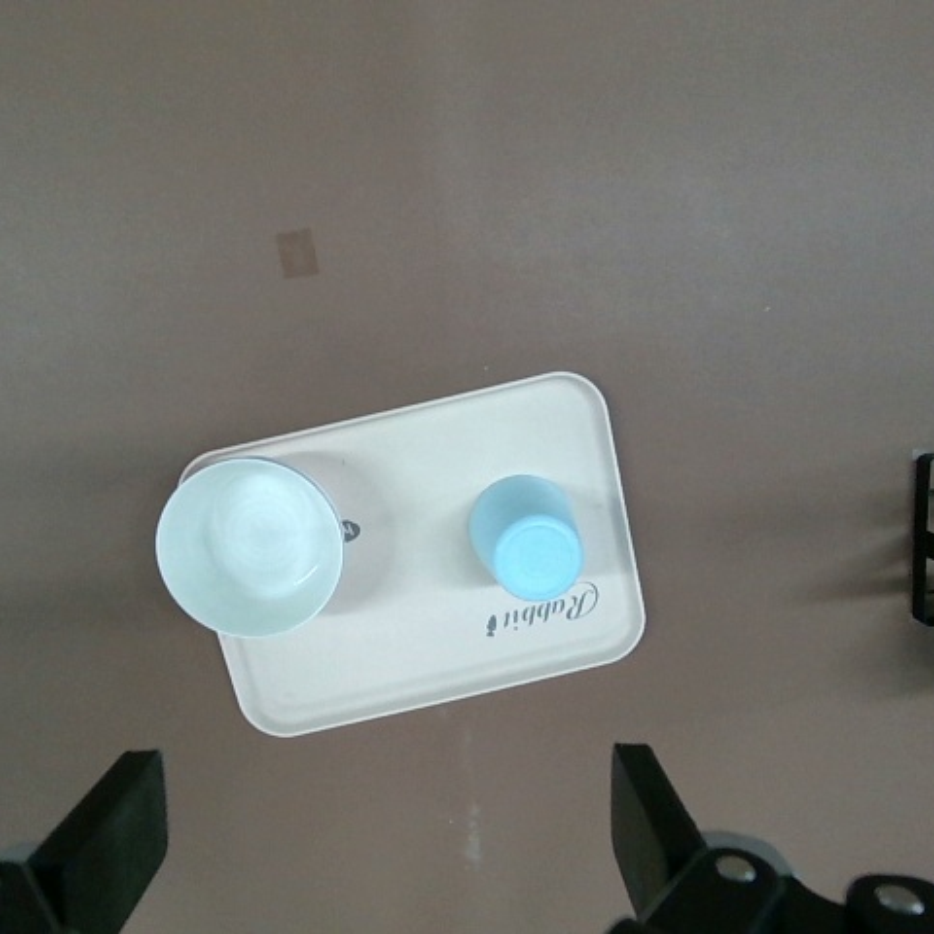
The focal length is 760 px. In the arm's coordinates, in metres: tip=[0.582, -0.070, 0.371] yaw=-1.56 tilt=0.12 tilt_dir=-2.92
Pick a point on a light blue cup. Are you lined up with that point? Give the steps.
Light blue cup: at (522, 526)
Where the gripper would land: (411, 454)
Gap right in the picture: about 0.068 m
Gap up in the picture: about -0.030 m
Picture right, in the arm's axes = (cos(yaw), sin(yaw)) = (cos(-1.56), sin(-1.56)) = (0.011, -1.000)
Picture up, in the arm's axes = (-sin(yaw), cos(yaw)) = (1.000, 0.011)
Move = gap right * picture right + gap up * picture up = 0.068 * (0.011, -1.000) + (-0.030) * (1.000, 0.011) = (-0.029, -0.068) m
Target = tip + move = (0.582, -0.070) + (-0.029, -0.068) = (0.553, -0.138) m
Length of the move = sqrt((-0.029)^2 + (-0.068)^2) = 0.074 m
Lined up (within 0.02 m)? 0.074 >= 0.02, so no
